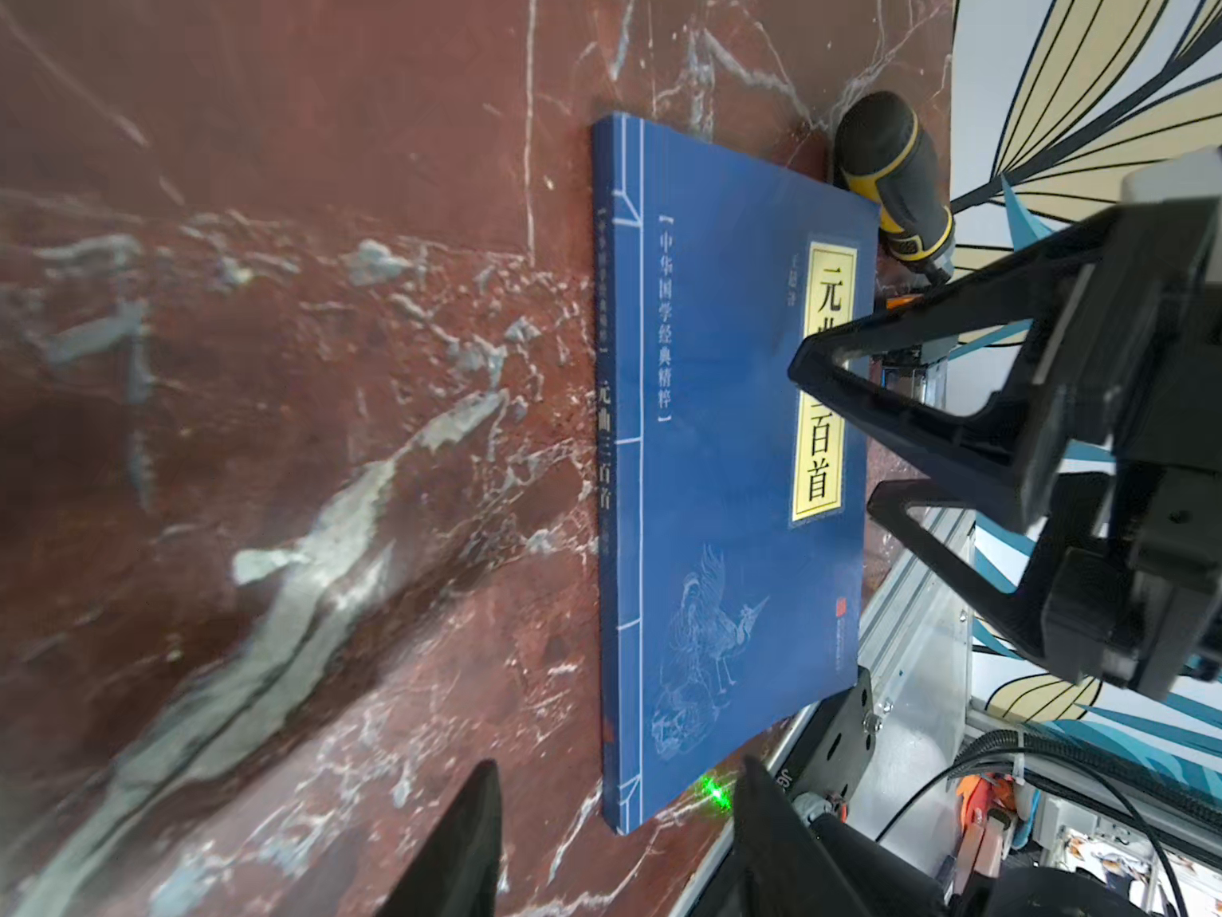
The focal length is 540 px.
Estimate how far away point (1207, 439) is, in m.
0.106
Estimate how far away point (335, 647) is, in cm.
10.5
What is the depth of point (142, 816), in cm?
8.8
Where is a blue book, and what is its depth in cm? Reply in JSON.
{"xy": [732, 247], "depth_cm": 15.5}
